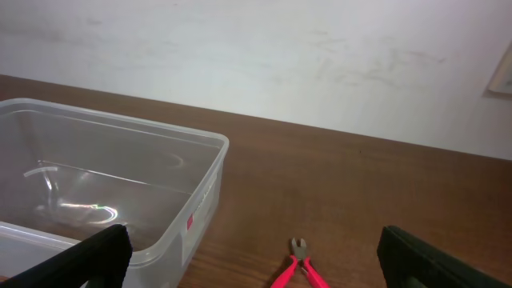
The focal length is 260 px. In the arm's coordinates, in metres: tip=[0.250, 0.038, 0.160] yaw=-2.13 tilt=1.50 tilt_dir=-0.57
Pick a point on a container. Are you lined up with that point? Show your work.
Container: pixel (160, 134)
Going straight down, the gripper lands: below the image
Offset right in the image ~ -0.111 m
Offset up in the image ~ 0.229 m
Image right, in the arm's axes = (cos(yaw), sin(yaw)) = (cos(-2.13), sin(-2.13)) = (-0.531, -0.848)
Image up, in the arm's axes = (-sin(yaw), cos(yaw)) = (0.848, -0.531)
Move = offset right * image right + offset up * image up = -0.111 * (-0.531, -0.848) + 0.229 * (0.848, -0.531) = (0.253, -0.027) m
New position = tip + move = (0.250, 0.038) + (0.253, -0.027) = (0.503, 0.011) m
Length of the move = sqrt(0.253**2 + (-0.027)**2) = 0.254 m
Lined up (within 0.02 m)? 0.254 >= 0.02, so no
